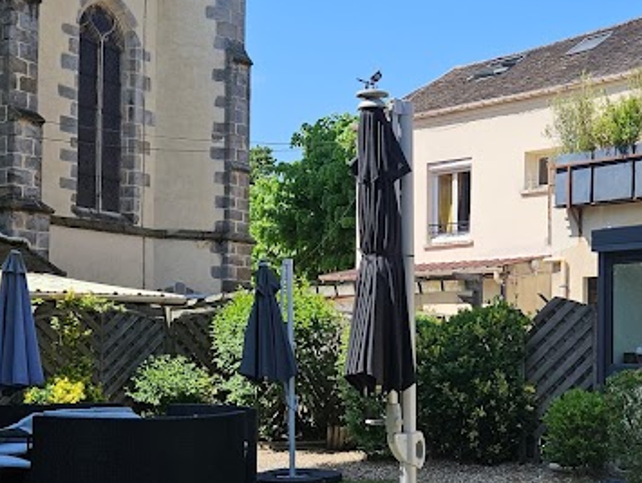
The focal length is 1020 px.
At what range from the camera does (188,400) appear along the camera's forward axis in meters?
14.5

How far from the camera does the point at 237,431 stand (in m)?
9.56

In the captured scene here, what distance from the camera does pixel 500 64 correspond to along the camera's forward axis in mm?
26988

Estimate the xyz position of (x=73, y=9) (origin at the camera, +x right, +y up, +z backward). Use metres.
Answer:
(-5.17, 4.83, -22.48)

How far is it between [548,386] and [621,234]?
81.0 inches

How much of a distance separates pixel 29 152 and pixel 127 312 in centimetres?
544

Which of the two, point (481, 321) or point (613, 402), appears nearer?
point (613, 402)

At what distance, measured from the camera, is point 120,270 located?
915 inches

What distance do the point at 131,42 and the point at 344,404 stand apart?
526 inches

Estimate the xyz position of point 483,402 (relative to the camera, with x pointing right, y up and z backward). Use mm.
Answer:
(1915, -1891, -11811)

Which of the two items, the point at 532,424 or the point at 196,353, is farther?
the point at 196,353

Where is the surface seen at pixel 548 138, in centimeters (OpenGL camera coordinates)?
(492, 221, -2195)

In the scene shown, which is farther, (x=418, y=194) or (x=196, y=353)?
(x=418, y=194)

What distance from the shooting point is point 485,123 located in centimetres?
2377

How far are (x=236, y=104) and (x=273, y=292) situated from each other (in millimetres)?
13780

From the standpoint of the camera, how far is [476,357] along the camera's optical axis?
1195 centimetres

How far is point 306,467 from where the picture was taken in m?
12.4

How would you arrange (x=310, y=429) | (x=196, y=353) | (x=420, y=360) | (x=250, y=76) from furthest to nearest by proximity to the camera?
1. (x=250, y=76)
2. (x=196, y=353)
3. (x=310, y=429)
4. (x=420, y=360)

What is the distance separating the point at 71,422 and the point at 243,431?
1.65m

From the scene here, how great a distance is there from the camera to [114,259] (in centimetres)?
2314

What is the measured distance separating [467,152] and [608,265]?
1223cm

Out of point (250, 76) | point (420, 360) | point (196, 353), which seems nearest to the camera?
point (420, 360)

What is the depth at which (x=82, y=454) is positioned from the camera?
8.79m
